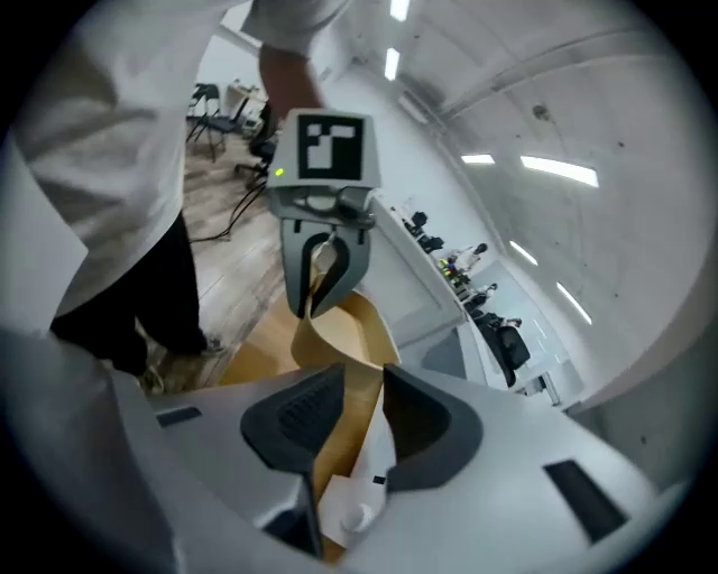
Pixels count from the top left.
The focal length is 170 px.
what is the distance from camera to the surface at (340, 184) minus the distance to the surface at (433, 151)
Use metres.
-3.86 m
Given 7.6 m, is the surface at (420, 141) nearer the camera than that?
yes
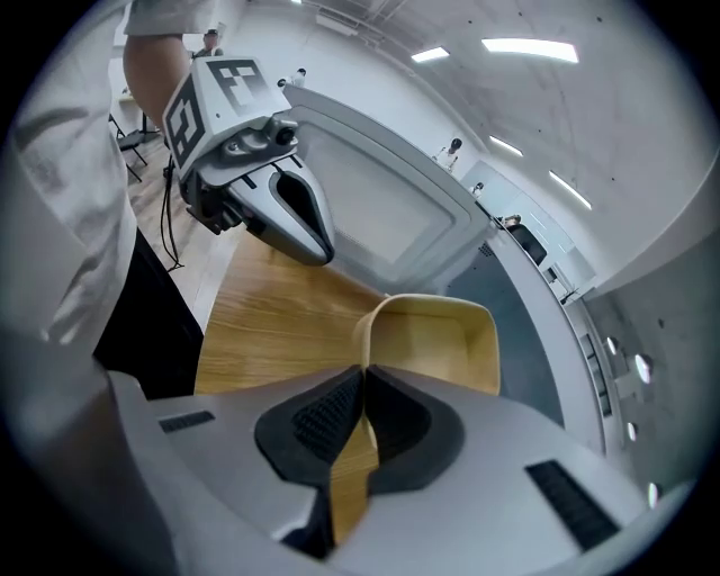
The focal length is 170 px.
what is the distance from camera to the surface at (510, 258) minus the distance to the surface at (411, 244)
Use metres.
-0.10 m
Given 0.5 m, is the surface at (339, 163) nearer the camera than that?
yes
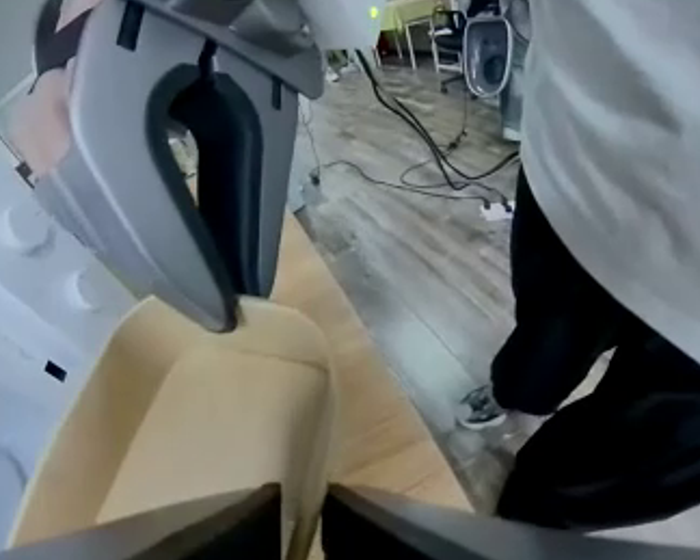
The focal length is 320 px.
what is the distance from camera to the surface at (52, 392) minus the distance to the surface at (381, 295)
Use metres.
-1.24 m
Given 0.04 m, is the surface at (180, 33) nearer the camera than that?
no
